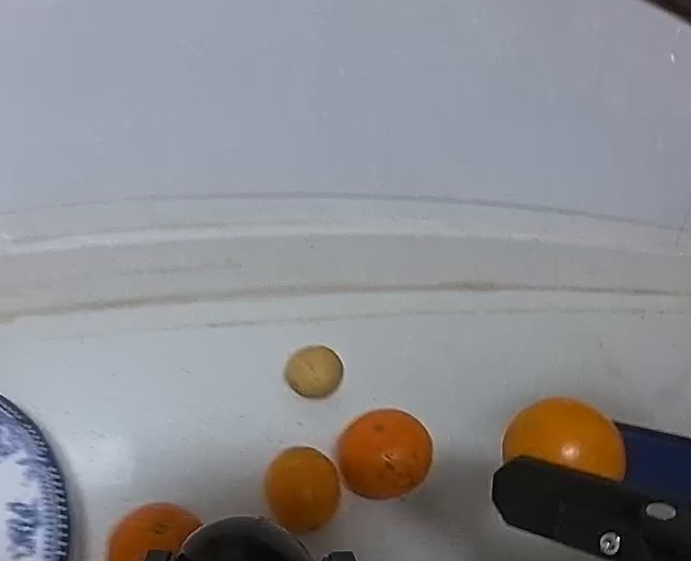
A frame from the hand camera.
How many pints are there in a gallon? Eight pints
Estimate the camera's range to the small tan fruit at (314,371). 28.8 cm.
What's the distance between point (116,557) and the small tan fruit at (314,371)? 13.9 cm.
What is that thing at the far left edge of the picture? It's part of a white plate with a blue decorative pattern.
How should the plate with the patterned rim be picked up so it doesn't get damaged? Grip it gently but securely by the rim and keep it from knocking against anything hard.
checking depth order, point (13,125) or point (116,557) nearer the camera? Point (116,557).
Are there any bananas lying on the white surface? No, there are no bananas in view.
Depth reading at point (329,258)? 37.7 cm.
